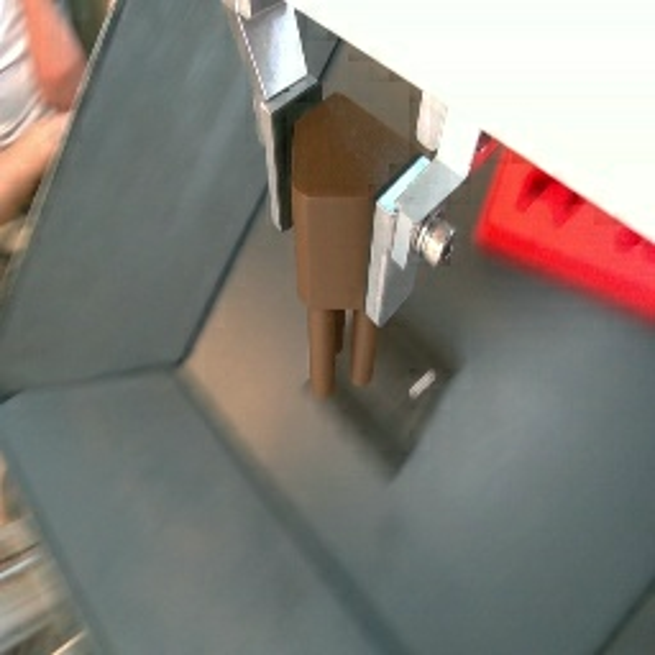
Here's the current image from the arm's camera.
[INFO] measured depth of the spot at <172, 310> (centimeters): 52.4
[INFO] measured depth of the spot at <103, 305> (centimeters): 50.3
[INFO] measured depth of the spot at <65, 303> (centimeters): 49.2
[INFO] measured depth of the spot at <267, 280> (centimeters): 50.4
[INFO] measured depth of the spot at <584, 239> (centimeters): 33.0
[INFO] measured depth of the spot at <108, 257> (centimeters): 48.8
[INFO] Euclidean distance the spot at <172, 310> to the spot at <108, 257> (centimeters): 9.0
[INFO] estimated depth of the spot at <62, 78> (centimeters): 73.6
